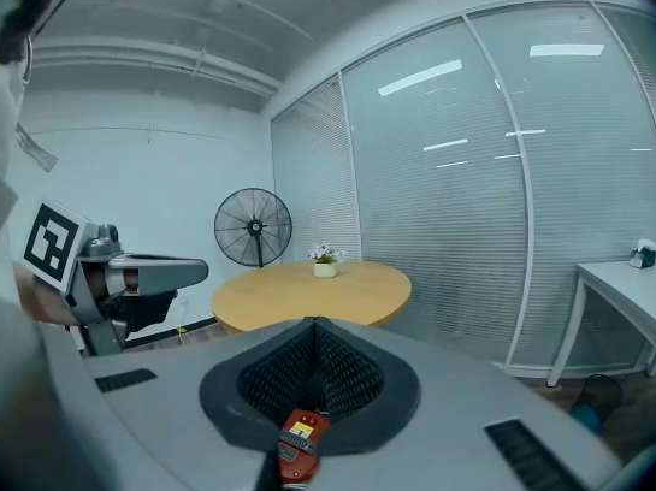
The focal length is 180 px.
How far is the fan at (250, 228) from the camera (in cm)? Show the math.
Real span ~ 74.3 cm
Endpoints: (220, 244), (286, 210)
Span in the image = sqrt((286 - 220)**2 + (244 - 210)**2) = 74 px
Distance = focal length * real span / span in the image = 180 * 74.3 / 74 = 180.7 cm
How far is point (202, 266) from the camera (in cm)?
17.2
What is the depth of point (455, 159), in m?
0.867
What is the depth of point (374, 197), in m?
1.261
